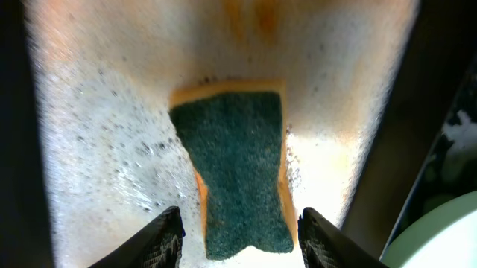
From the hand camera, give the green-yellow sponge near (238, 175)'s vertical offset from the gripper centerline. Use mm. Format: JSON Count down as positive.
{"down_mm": -6}
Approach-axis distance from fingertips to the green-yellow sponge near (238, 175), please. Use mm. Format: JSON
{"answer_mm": 22}
